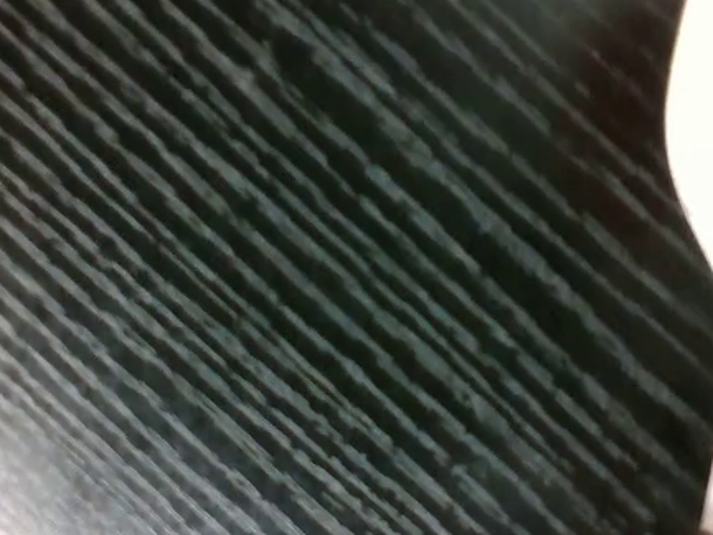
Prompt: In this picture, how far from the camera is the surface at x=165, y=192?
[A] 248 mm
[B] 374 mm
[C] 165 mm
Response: C

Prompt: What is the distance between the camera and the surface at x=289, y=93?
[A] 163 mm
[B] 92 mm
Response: A

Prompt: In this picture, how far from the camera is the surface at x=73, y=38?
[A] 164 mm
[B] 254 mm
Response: A

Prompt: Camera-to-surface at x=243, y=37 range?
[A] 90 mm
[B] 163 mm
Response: B

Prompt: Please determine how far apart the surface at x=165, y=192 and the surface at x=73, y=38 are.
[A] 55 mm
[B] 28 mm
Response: B

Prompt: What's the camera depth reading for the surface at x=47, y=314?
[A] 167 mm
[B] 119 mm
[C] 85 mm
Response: A

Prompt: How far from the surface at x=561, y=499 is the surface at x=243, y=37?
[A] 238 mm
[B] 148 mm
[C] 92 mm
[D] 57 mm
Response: C

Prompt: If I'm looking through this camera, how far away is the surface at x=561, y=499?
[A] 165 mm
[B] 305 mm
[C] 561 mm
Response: A

